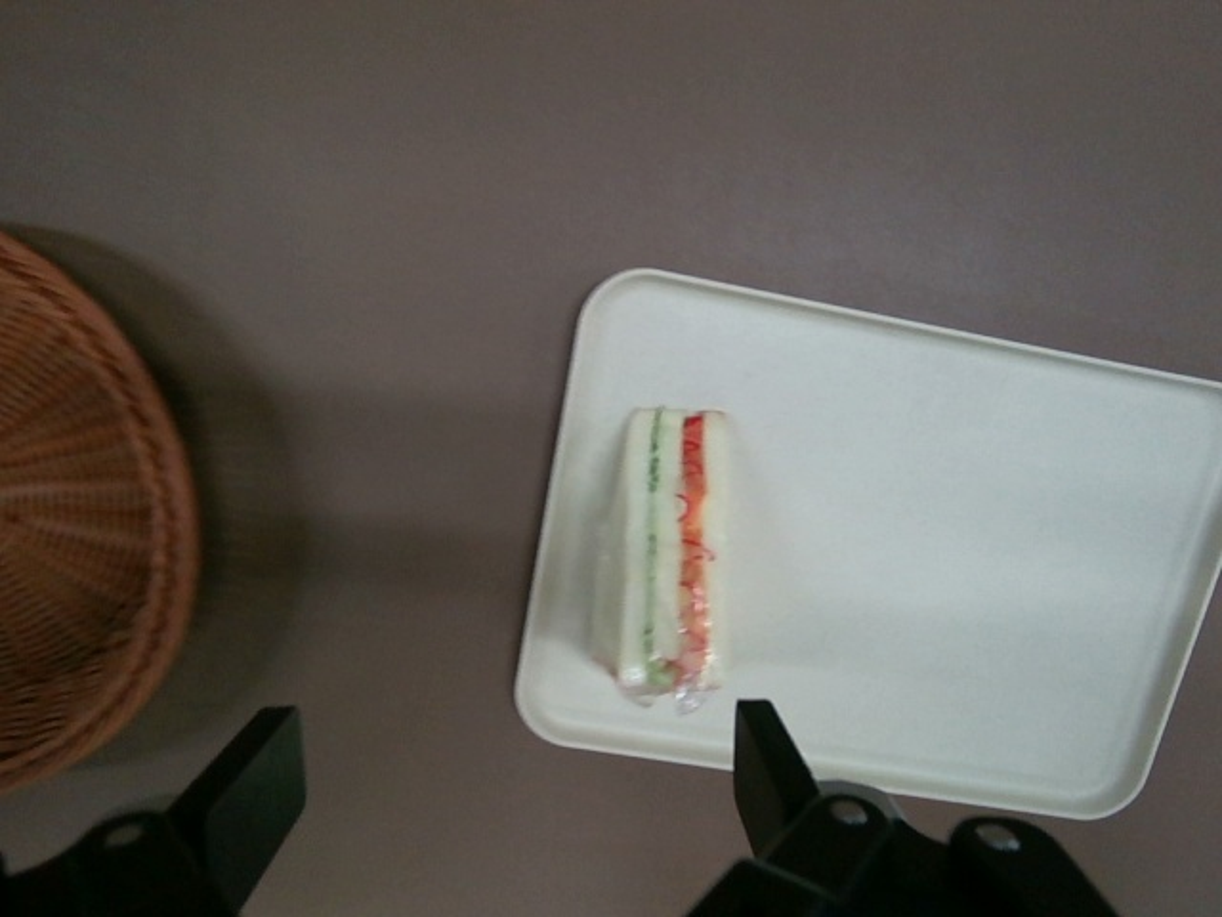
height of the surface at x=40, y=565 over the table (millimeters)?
16
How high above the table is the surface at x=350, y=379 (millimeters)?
0
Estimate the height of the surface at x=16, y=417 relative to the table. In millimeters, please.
18
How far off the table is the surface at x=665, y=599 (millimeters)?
81
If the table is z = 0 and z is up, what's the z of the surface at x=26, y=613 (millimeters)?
18
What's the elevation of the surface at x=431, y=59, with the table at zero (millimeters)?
0
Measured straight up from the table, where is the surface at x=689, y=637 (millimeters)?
92
